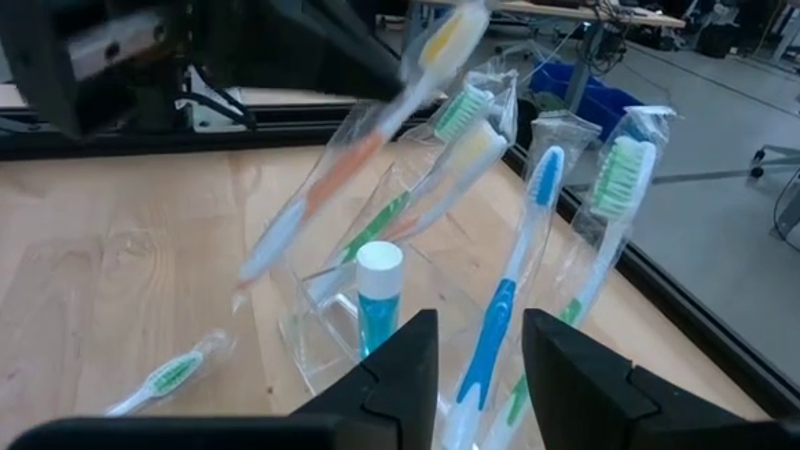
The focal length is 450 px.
Question: Is the gripper more to the left than the teal toothpaste tube at column 377, row 295 is? Write 1 for yes and 0 for no.
Answer: 0

